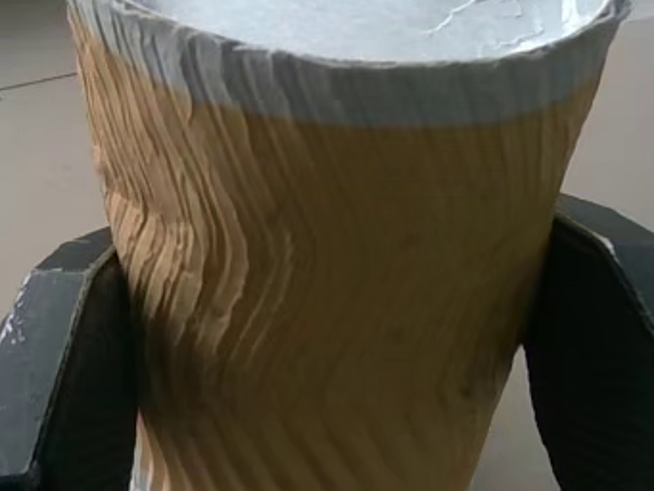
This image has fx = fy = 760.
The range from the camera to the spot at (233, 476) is 84 mm.
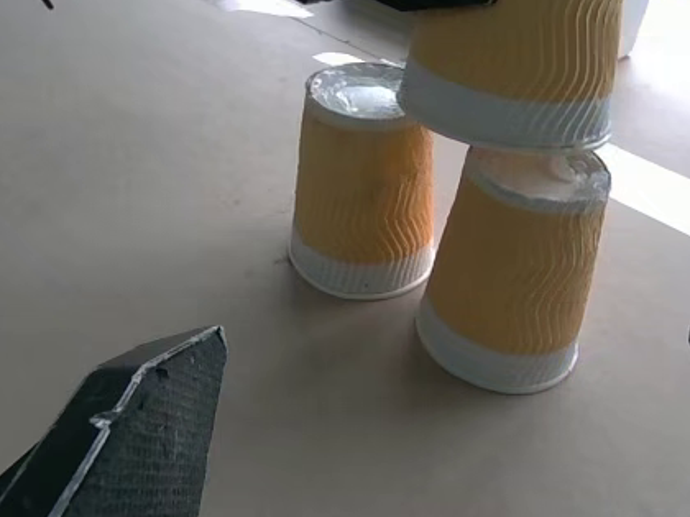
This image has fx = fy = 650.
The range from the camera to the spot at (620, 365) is 249 mm.
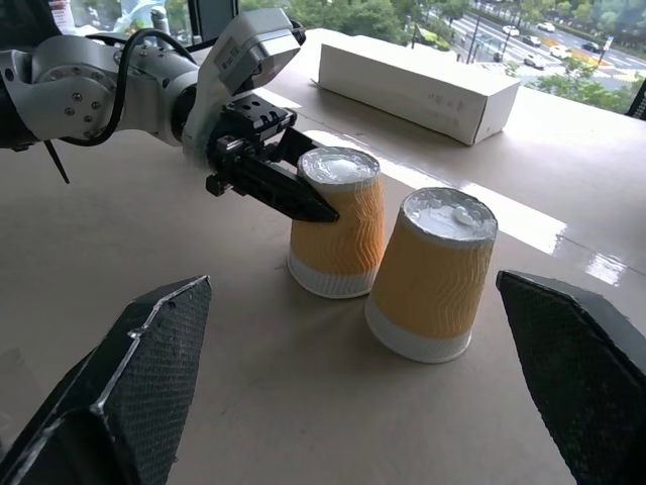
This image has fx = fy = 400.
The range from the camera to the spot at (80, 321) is 248 mm.
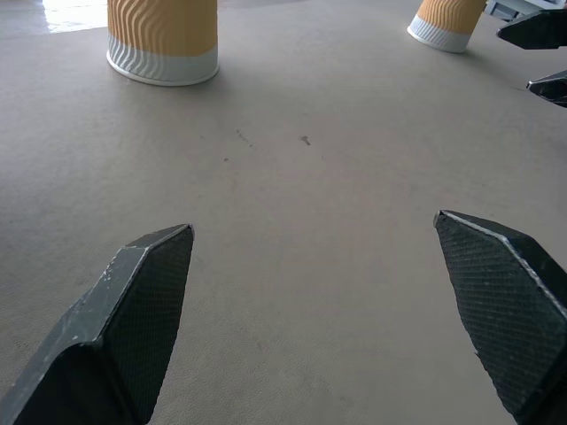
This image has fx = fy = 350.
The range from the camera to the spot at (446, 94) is 307 mm.
